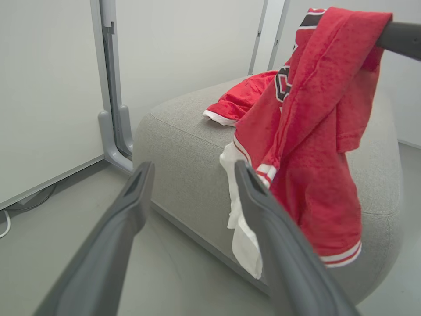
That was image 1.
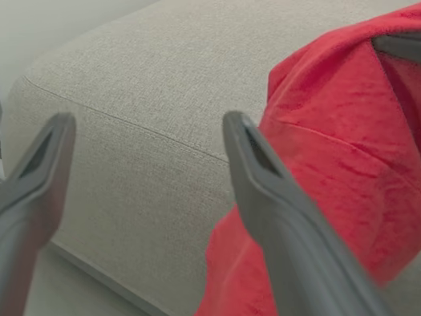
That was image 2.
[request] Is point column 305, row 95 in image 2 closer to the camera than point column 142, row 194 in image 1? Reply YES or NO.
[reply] NO
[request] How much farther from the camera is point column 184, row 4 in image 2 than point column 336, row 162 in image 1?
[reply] 0.44 metres
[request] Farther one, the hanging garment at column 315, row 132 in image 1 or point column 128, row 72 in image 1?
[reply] point column 128, row 72 in image 1
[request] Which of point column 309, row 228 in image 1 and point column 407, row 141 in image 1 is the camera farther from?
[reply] point column 407, row 141 in image 1
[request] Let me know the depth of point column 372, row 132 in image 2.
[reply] about 0.18 metres
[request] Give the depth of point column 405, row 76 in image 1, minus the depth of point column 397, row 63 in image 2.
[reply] 0.86 metres
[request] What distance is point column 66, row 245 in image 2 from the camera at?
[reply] about 0.52 metres
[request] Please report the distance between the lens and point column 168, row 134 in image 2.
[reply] about 0.39 metres
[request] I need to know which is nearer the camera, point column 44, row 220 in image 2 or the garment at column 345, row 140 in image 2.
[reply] point column 44, row 220 in image 2
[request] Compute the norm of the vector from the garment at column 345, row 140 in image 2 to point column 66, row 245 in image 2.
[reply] about 0.44 metres
